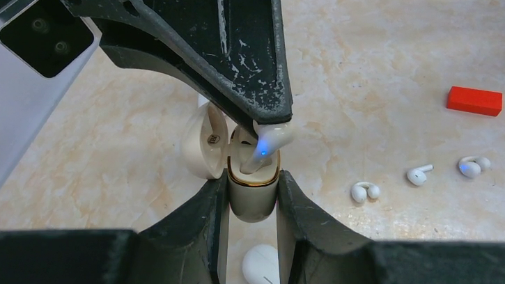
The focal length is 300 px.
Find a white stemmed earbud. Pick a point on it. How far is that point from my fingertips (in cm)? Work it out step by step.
Where the fingertips would meet: at (252, 179), depth: about 14.9 cm
White stemmed earbud: at (474, 164), depth: about 29.8 cm
Forward = object depth - fingertip depth = 29.8 - 14.9 = 14.9 cm
Right of the fingertips: about 22.2 cm
Down from the fingertips: about 0.5 cm
Straight-line distance = sqrt(forward^2 + right^2 + down^2) = sqrt(14.9^2 + 22.2^2 + 0.5^2) = 26.7 cm
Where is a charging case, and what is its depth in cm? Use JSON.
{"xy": [209, 150], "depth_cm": 11.9}
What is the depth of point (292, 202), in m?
0.099
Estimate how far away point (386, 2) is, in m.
0.488
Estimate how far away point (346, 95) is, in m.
0.396
